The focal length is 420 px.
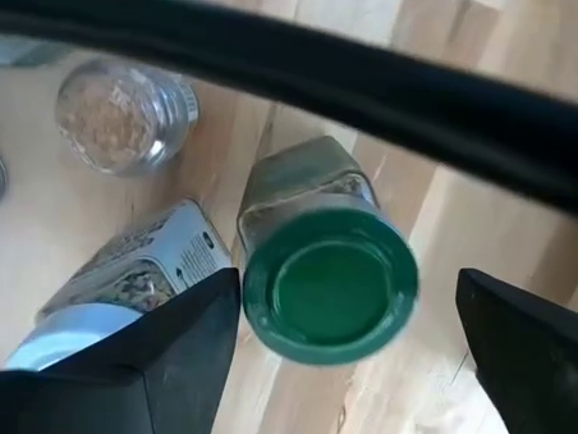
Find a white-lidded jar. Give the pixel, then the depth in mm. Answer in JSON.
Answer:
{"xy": [114, 301], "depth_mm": 119}

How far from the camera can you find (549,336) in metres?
0.068

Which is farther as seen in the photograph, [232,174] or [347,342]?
[232,174]

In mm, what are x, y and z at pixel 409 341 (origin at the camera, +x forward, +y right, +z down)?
(239, 71, 72)

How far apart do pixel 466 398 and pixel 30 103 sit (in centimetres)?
28.9

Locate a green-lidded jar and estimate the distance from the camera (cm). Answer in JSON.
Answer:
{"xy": [330, 283], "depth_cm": 10.5}

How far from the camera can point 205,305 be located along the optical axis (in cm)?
8.3

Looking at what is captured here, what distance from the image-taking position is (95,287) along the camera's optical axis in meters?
0.130

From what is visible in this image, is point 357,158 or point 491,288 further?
point 357,158

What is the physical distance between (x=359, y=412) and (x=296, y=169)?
179mm

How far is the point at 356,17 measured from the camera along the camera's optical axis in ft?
0.593

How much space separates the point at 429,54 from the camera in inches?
7.35

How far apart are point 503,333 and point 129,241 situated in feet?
0.440

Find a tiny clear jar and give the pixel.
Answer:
[125,110]

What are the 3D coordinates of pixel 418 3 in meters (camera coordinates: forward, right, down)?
(0.179, 0.058, -0.095)

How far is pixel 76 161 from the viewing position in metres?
0.199

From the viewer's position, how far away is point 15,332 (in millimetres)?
230

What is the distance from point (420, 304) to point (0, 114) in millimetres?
229

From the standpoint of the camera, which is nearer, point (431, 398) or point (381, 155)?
point (381, 155)

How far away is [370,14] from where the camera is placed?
0.181 meters
